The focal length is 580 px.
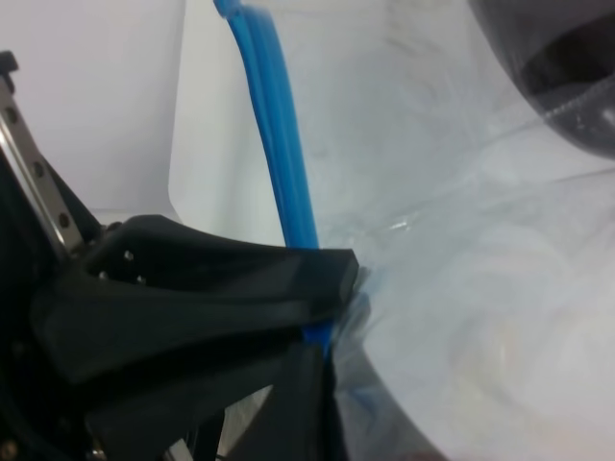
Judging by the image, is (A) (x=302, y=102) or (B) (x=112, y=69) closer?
(A) (x=302, y=102)

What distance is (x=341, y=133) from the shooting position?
43.8cm

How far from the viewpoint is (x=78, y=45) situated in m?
0.79

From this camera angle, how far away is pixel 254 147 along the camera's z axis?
1.862 feet

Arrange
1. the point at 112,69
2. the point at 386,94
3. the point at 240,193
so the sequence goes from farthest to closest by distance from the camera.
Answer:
the point at 112,69, the point at 240,193, the point at 386,94

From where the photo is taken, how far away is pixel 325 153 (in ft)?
1.50

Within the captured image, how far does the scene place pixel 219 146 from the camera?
0.65m

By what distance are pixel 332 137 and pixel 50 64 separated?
1.722 feet

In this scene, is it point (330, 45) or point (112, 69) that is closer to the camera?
point (330, 45)

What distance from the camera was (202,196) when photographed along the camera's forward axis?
709 mm

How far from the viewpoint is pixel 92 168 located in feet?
3.06

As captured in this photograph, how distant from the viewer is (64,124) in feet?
2.83

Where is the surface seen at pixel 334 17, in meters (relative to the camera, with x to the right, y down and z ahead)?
(0.019, -0.159, 0.437)

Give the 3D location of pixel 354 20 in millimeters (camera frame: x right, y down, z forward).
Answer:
(31, -149, 417)

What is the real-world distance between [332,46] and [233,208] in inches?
9.12

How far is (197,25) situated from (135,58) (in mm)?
158

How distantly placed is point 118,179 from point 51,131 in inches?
5.20
